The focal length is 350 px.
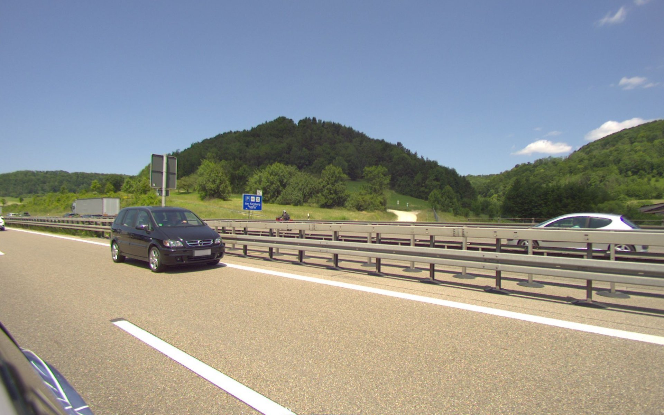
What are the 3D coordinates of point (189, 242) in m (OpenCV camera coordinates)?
(-3.57, 0.93, 8.99)

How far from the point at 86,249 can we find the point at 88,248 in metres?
0.60

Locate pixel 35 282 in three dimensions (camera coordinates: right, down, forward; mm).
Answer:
(-6209, 1584, 7363)

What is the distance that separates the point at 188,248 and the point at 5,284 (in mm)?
3676

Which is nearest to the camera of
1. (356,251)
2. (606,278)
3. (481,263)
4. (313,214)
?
(606,278)

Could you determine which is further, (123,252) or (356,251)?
(123,252)

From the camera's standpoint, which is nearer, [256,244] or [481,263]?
[481,263]

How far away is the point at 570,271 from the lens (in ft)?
17.4

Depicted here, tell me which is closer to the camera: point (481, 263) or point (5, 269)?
point (481, 263)

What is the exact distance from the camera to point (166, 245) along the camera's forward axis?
344 inches

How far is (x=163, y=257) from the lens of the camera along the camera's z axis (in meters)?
8.56

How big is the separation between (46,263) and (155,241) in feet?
15.8

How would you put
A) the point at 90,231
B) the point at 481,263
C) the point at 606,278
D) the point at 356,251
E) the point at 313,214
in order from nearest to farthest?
the point at 606,278
the point at 481,263
the point at 356,251
the point at 90,231
the point at 313,214

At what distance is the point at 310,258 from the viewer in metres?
11.7

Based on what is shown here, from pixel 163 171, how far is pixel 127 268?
29.5 ft

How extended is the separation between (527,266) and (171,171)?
653 inches

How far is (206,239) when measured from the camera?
31.0 ft

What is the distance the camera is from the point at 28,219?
1400 inches

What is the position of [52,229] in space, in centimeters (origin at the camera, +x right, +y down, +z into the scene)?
(-2372, 191, 2979)

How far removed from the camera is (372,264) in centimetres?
988

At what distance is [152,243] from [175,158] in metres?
10.4

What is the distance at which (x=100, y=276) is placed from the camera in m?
8.10

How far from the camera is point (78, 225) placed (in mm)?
24850
